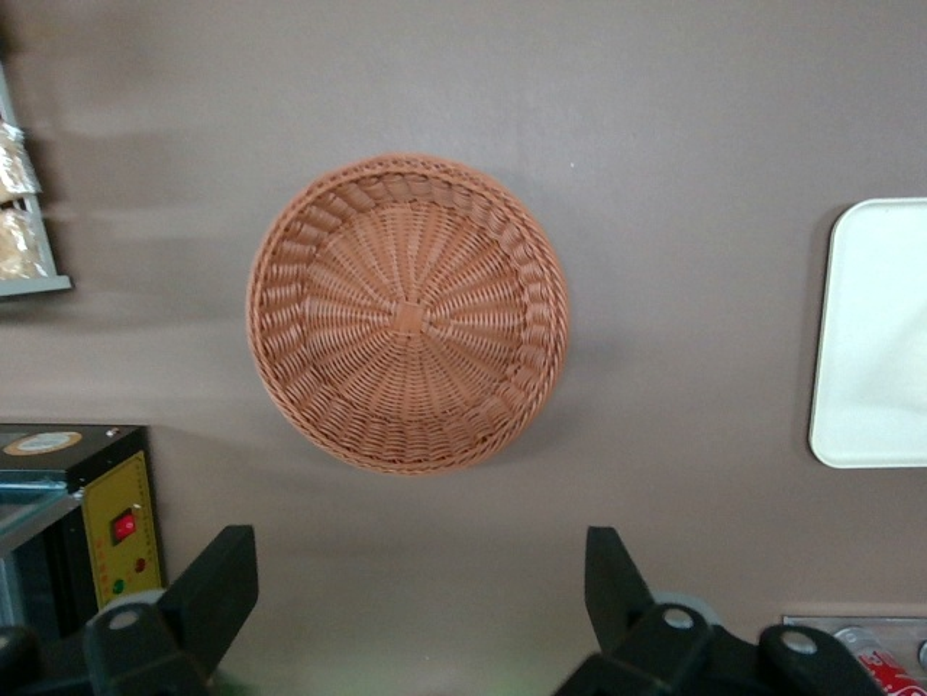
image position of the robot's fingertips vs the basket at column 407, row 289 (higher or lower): Lower.
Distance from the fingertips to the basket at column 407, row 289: 40.1 centimeters.
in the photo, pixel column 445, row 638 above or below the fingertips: Below.
